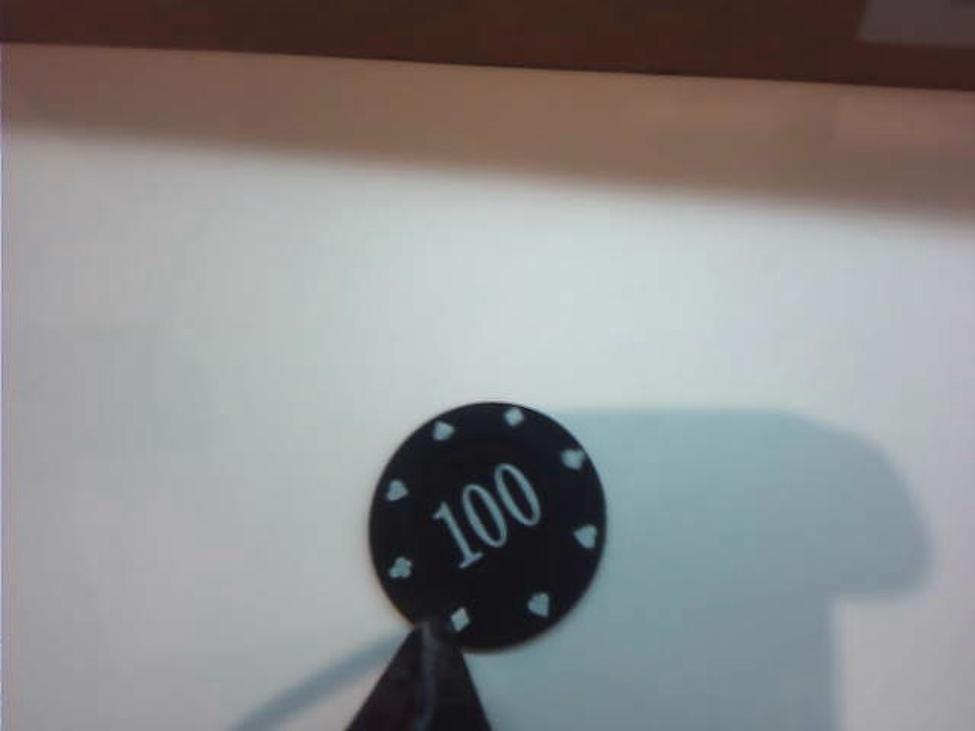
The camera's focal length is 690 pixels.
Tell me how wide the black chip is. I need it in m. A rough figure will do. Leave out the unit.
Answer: 0.04
